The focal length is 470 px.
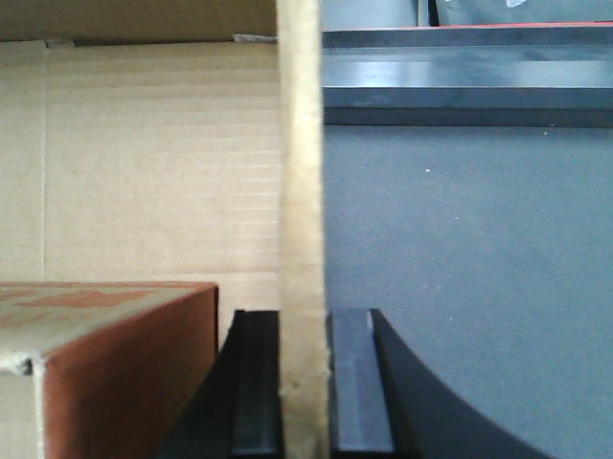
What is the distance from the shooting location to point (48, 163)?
0.888ft

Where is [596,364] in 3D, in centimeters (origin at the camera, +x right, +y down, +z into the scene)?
(29.6, 15.4, 48.8)

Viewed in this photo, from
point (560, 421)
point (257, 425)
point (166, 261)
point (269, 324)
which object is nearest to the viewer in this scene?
point (257, 425)

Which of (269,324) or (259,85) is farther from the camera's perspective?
(259,85)

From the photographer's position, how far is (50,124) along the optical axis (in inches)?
10.73

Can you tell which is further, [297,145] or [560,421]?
[560,421]

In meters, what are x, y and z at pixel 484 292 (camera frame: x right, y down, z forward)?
(0.206, 0.090, 0.550)

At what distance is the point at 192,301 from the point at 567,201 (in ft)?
1.883

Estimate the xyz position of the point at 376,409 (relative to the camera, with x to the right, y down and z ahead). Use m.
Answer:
(0.012, 0.032, 0.077)

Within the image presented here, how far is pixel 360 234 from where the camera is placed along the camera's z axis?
579mm

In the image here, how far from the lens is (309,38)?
7.7 centimetres

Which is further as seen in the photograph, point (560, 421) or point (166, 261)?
point (560, 421)

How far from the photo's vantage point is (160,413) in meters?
0.161

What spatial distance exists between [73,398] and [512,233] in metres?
0.577

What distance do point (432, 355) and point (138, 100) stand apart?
0.405 metres

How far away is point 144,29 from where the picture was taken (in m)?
0.251

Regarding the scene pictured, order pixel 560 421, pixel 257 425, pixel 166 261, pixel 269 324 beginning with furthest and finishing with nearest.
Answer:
pixel 560 421
pixel 166 261
pixel 269 324
pixel 257 425

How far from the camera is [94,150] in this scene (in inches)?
10.60

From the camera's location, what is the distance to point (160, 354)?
0.526 ft

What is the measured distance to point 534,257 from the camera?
1.874 ft

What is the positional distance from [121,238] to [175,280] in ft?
0.132

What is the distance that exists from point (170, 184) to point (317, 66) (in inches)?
7.89

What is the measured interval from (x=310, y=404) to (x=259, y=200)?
7.56 inches
